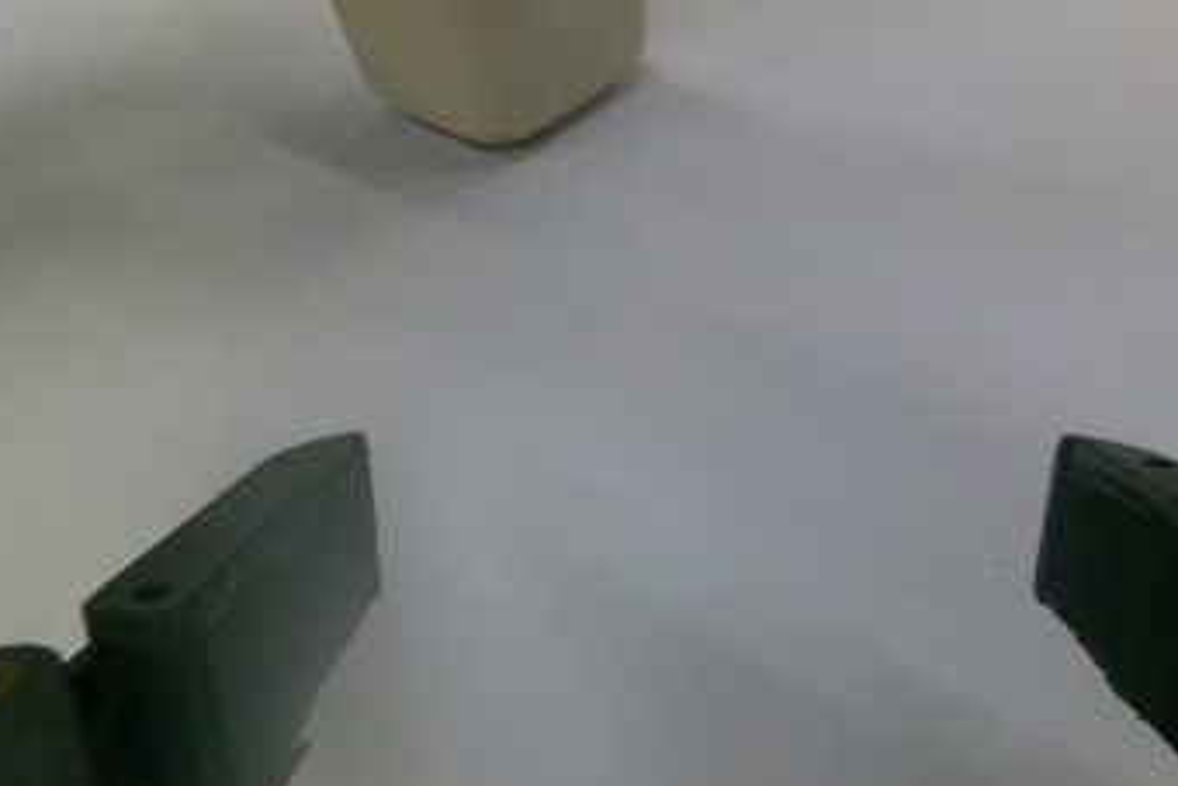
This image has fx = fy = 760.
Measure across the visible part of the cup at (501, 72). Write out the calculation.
True span: about 9.0 cm
Opposite edges: (362, 72), (635, 72)
Span in the image = 635 - 362 = 273 px
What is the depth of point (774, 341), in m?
0.177
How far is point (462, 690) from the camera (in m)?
0.132
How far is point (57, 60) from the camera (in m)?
0.327
